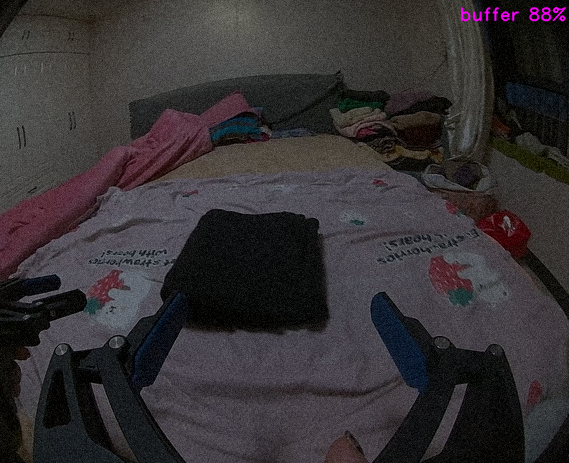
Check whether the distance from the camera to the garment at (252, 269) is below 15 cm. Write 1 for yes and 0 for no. 0
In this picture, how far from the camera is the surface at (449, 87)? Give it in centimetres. Approximately 134.2 cm.
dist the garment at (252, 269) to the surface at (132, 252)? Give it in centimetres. About 30.2 cm, straight-line.
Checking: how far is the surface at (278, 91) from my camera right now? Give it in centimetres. Estimated at 180.7 cm.
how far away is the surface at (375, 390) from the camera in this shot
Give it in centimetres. Approximately 16.7 cm.
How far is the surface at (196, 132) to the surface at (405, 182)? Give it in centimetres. My estimate is 135.1 cm.
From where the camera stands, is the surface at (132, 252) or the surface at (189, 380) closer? The surface at (189, 380) is in front.
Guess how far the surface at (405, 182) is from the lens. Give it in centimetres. 63.7 cm.
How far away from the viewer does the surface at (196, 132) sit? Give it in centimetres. 138.6 cm from the camera.
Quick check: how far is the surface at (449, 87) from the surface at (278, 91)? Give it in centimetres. It's about 163.2 cm.
